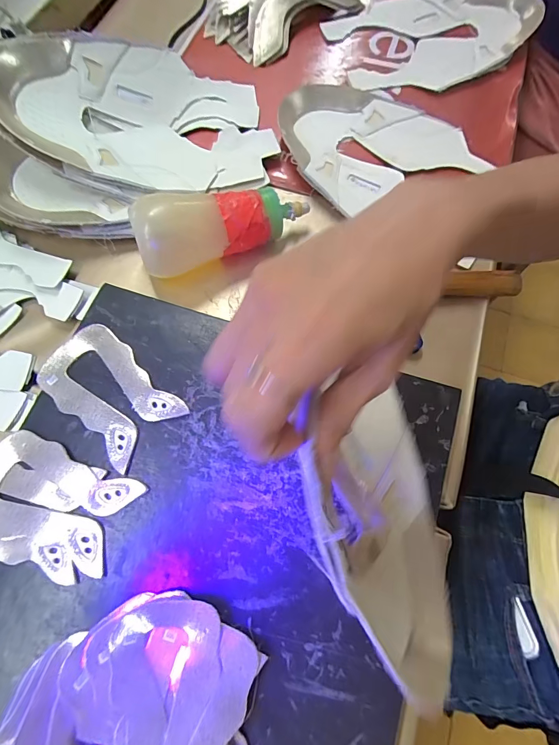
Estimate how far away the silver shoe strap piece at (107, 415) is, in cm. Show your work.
Endpoints: (44, 363), (132, 456)
Physical span ≈ 9.8 cm
Span in pixels = sqrt((132 - 44)^2 + (456 - 363)^2) = 128 px
Focal length ≈ 380 px
Depth = focal length * physical span / span in pixels = 380 * 9.8 / 128 = 29.1 cm
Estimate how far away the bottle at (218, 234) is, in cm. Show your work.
Endpoints: (139, 252), (308, 205)
Physical span ≈ 15.6 cm
Span in pixels = sqrt((308 - 139)^2 + (252 - 205)^2) = 175 px
Depth = focal length * physical span / span in pixels = 380 * 15.6 / 175 = 33.9 cm
